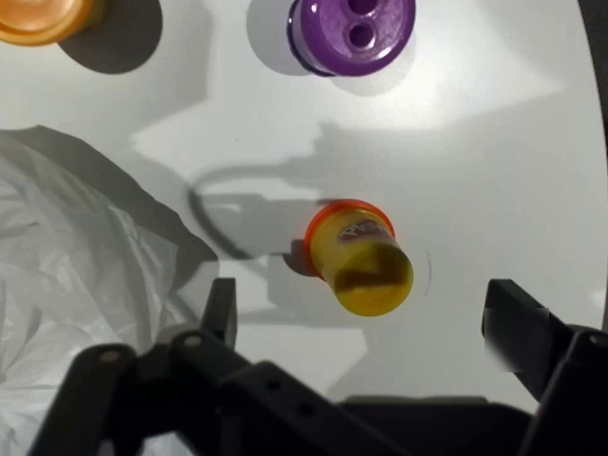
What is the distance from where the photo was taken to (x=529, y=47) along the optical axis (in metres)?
0.25

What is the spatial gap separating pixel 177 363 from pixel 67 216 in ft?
0.36

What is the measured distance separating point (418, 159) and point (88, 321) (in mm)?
207

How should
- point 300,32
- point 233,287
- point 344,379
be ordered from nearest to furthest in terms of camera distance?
1. point 233,287
2. point 300,32
3. point 344,379

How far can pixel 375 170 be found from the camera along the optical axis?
0.26 metres

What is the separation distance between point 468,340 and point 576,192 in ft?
0.36

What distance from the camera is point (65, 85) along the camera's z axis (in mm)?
227

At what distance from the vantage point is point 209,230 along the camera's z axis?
0.856ft

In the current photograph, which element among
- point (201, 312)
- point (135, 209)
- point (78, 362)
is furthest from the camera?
point (201, 312)

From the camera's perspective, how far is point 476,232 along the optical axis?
0.927 feet

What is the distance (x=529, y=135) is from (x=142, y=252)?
216 mm

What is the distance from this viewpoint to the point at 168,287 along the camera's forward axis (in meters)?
0.21

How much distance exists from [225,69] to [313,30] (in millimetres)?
70

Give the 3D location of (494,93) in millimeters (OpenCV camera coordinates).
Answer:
(101, -72, 257)

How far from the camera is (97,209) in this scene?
0.20m

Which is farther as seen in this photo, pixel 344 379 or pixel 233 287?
pixel 344 379

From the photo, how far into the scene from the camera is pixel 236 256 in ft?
0.88

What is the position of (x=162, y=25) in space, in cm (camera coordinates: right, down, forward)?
(-6.9, -10.0, 22.4)

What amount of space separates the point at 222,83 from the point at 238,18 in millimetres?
32

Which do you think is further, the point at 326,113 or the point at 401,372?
the point at 401,372

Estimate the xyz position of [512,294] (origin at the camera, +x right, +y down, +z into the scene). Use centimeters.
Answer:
(6.3, 2.0, 14.6)

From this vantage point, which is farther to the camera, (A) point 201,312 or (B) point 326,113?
(A) point 201,312

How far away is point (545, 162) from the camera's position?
27.3 cm
